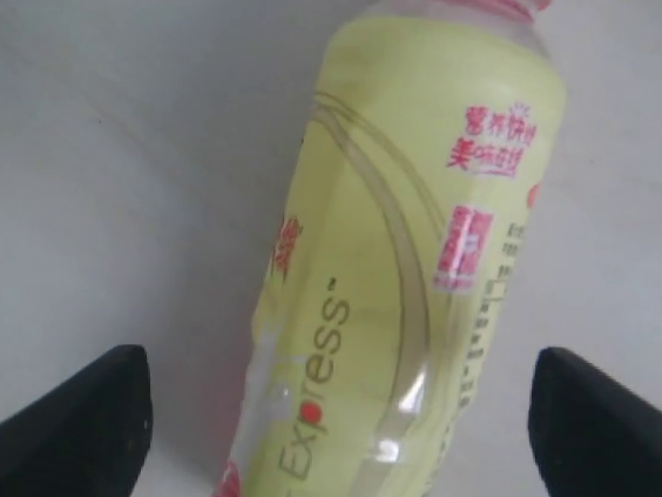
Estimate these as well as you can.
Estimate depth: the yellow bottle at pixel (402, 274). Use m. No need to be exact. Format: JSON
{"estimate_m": 0.13}
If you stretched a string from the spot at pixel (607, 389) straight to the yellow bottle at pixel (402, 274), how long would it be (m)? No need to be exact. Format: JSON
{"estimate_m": 0.05}
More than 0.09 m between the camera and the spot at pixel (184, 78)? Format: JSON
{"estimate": true}
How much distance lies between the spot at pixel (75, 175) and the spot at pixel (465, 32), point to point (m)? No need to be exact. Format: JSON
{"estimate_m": 0.15}
